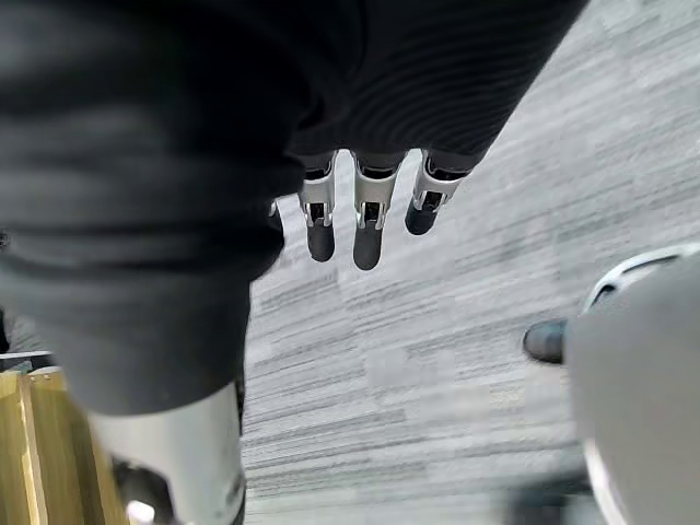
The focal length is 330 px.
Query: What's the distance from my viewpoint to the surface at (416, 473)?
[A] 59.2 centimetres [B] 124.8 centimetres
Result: [A]
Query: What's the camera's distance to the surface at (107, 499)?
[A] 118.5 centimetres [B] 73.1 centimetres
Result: [B]
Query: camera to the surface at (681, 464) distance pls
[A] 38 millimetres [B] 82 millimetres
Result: [B]
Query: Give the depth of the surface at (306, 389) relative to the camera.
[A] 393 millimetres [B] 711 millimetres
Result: [B]
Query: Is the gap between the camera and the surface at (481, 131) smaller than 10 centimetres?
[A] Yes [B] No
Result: [A]
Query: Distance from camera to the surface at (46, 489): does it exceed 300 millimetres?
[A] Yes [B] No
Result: [A]
